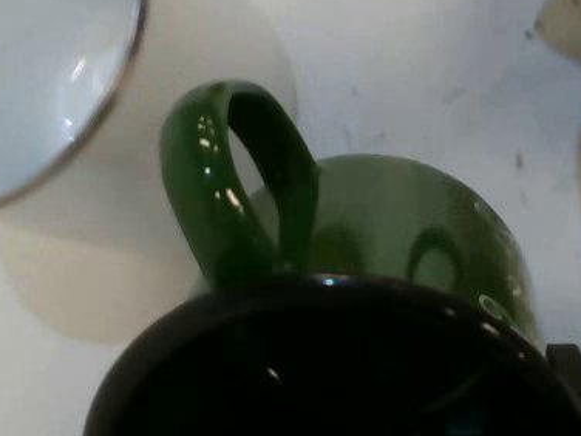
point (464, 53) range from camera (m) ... 0.297
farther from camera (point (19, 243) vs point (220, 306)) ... point (19, 243)
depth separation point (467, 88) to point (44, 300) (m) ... 0.053
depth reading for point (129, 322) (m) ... 0.331
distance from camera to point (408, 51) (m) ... 0.306
